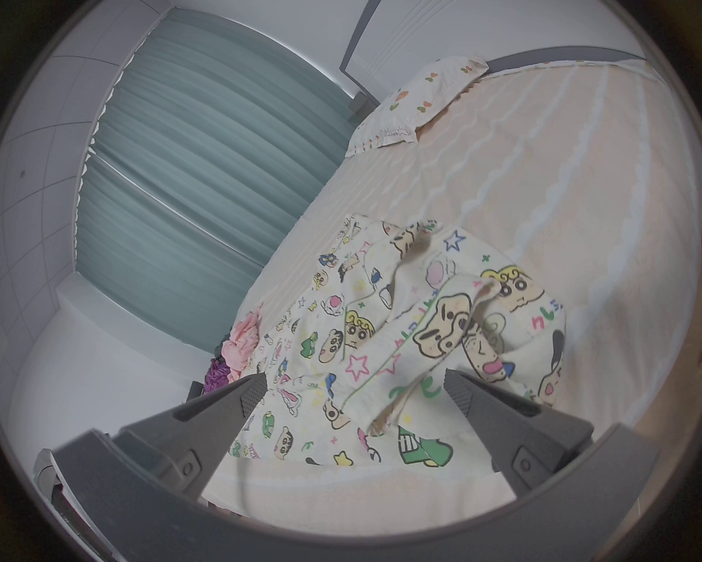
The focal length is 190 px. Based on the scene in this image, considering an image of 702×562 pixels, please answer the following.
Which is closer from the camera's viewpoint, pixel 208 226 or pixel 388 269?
pixel 388 269

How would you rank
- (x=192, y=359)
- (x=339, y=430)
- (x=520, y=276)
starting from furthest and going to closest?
(x=192, y=359)
(x=339, y=430)
(x=520, y=276)

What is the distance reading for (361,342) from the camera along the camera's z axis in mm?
201

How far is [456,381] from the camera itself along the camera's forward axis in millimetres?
78

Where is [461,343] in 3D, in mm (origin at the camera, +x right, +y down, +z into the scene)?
(77, 43, 116)

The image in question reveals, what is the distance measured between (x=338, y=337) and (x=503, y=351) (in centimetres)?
19.8

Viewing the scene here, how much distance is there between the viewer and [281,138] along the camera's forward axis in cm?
122.4

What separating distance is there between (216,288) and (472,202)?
2.191 meters

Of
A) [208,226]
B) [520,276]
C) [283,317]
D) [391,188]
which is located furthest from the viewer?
[208,226]

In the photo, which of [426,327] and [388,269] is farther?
[388,269]

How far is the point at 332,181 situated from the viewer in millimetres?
1036

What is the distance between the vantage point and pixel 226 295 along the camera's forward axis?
1.796 metres

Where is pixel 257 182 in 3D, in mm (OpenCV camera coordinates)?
(-767, -812, 1351)

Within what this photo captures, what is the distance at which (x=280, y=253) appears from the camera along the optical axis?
111.8 centimetres

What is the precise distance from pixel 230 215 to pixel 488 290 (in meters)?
1.829

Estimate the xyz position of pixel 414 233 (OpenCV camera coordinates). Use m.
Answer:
(0.069, -0.051, 0.194)

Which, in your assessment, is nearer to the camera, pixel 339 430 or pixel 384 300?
pixel 339 430

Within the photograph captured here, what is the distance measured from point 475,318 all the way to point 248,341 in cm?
61.0

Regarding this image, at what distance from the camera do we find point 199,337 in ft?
6.475

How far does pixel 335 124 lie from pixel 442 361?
5.811 ft

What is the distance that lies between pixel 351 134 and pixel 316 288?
1.571m

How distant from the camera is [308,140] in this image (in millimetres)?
1290

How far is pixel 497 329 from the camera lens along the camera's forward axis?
0.112 m
